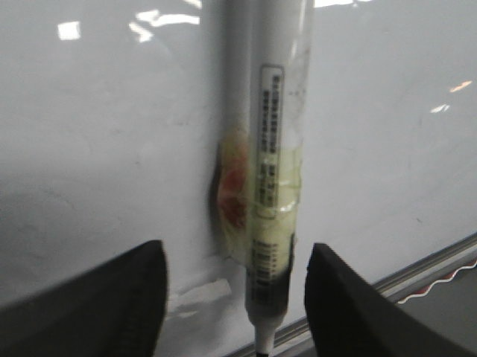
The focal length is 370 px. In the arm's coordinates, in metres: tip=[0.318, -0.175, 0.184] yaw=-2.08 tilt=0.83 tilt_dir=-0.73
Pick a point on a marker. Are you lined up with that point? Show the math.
Marker: at (282, 21)
Where the gripper would land if lowered vertically: (237, 268)
Offset right in the image: about -0.006 m (as if seen from straight overhead; perspective puts the point's pixel right of the landing spot)
Offset up in the image: about 0.047 m
Image right, in the arm's axes = (cos(yaw), sin(yaw)) = (cos(-2.08), sin(-2.08)) = (-0.487, -0.873)
Image up, in the arm's axes = (-sin(yaw), cos(yaw)) = (0.873, -0.487)
Move = offset right * image right + offset up * image up = -0.006 * (-0.487, -0.873) + 0.047 * (0.873, -0.487) = (0.044, -0.018) m
New position = tip + move = (0.318, -0.175) + (0.044, -0.018) = (0.362, -0.193) m
Distance to move = sqrt(0.044^2 + (-0.018)^2) = 0.048 m
Lined up (within 0.02 m)? 0.048 >= 0.02, so no
